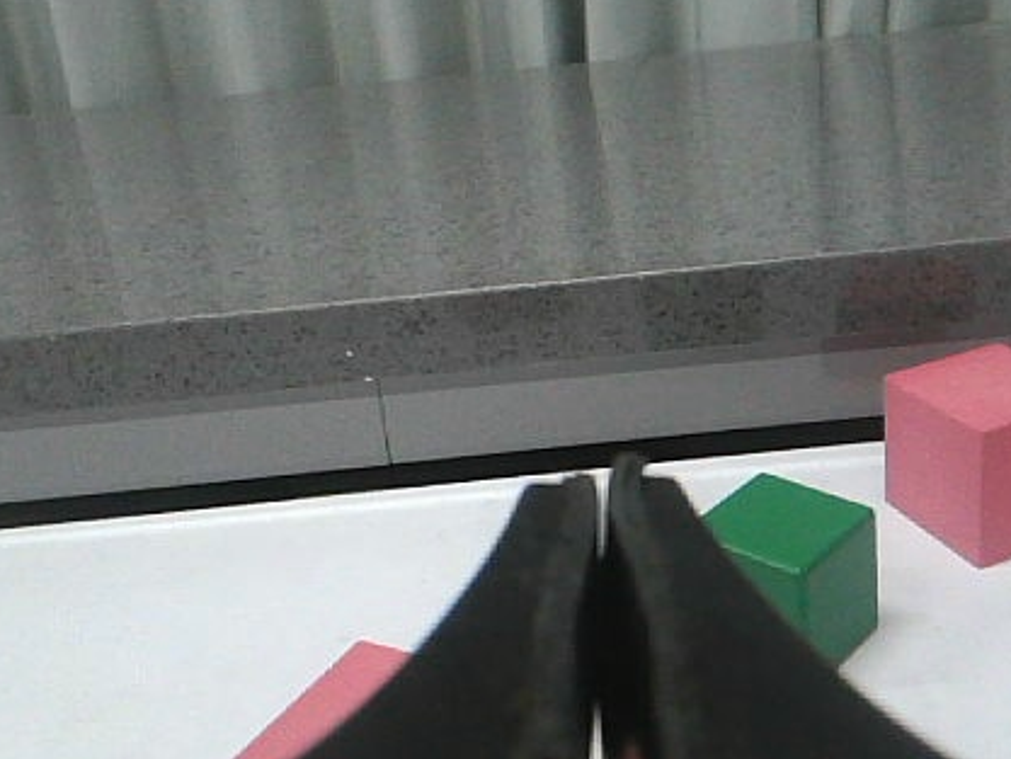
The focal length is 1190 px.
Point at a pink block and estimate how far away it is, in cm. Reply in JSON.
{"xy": [997, 432], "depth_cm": 43.9}
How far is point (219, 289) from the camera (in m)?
0.57
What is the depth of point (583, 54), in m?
1.18
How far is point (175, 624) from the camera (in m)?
0.48
